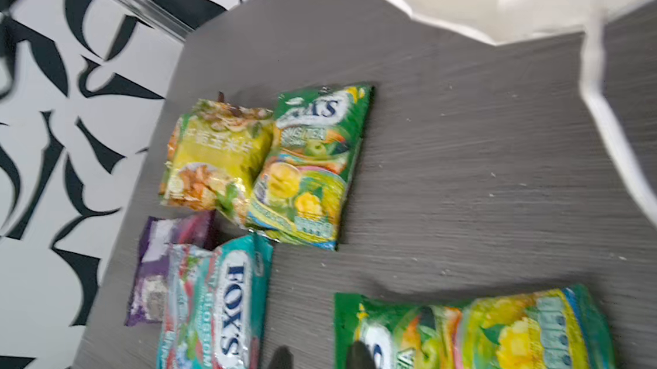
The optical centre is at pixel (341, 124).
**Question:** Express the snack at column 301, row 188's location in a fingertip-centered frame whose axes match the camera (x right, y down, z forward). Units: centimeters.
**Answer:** (-1.7, -0.5, 26.3)

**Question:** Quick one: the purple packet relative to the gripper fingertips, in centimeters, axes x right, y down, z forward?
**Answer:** (-15.7, 5.8, 38.8)

